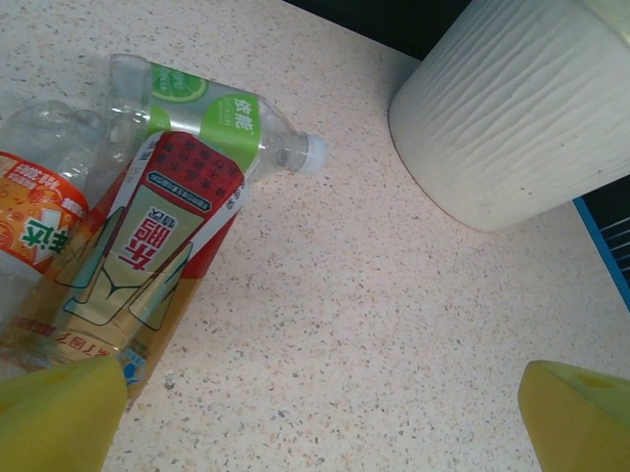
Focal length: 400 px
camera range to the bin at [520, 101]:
335 mm.
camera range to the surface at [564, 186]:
374 mm.
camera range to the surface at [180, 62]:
340 mm.
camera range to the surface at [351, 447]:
263 mm.
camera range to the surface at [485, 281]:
423 mm.
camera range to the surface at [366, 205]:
380 mm.
